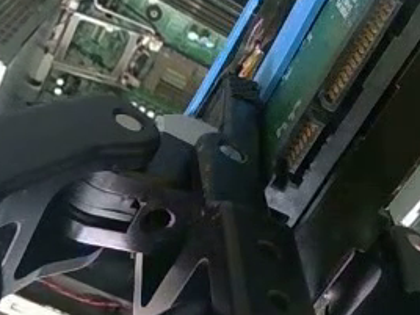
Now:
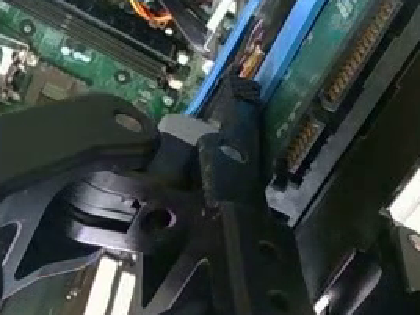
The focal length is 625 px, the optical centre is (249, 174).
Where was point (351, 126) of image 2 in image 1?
moved
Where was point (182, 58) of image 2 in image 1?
hidden
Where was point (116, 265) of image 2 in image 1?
hidden
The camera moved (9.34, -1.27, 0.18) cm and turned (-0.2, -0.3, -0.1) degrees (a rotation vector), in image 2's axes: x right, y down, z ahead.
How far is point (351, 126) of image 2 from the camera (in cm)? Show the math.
Same point in image 1: it moved, so can't triangulate
Estimated depth ≈ 12.1 cm
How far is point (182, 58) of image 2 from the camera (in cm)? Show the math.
Same point in image 1: hidden, so can't triangulate
Estimated depth ≈ 43.6 cm
